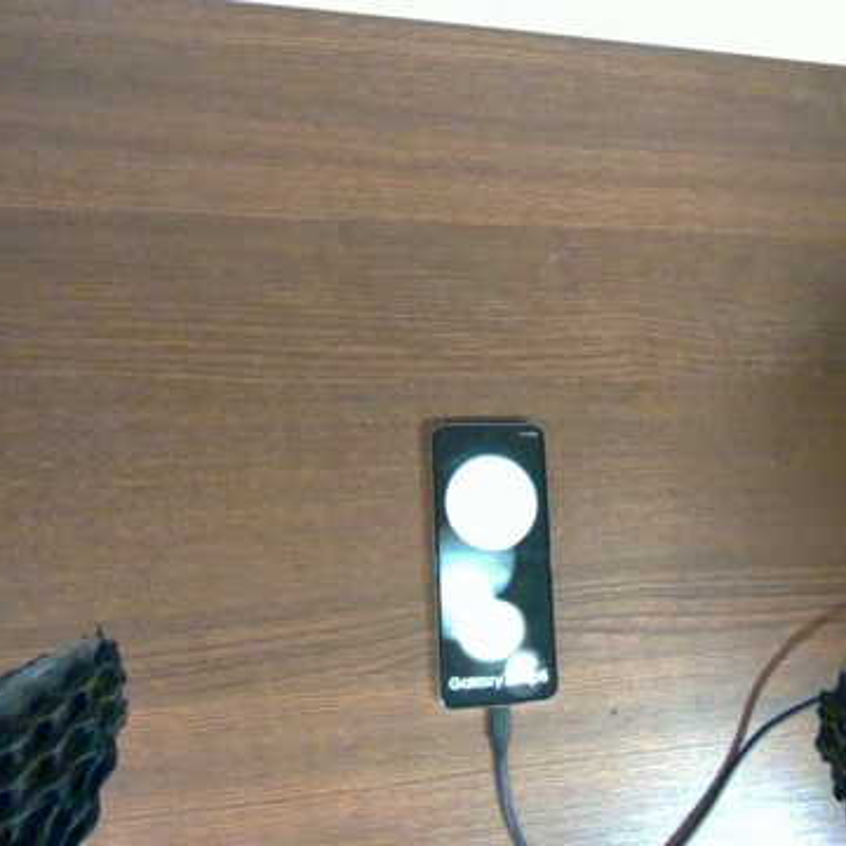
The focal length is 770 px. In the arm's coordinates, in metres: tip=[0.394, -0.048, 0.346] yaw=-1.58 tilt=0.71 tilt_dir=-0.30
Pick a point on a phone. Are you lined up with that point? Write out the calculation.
Phone: pixel (492, 525)
Going straight down, the gripper lands at: (339, 615)
Error right in the image ≈ 0.088 m
Error up in the image ≈ 0.053 m
Image right, in the arm's axes = (cos(yaw), sin(yaw)) = (cos(-1.58), sin(-1.58)) = (-0.009, -1.000)
Image up, in the arm's axes = (-sin(yaw), cos(yaw)) = (1.000, -0.009)
Move = error right × image right + error up × image up = 0.088 × (-0.009, -1.000) + 0.053 × (1.000, -0.009) = (0.052, -0.088) m
New position = tip + move = (0.394, -0.048) + (0.052, -0.088) = (0.446, -0.136) m
Length of the move = √(0.052² + (-0.088)²) = 0.102 m
Lined up (within 0.02 m)? 0.102 ≥ 0.02, so no
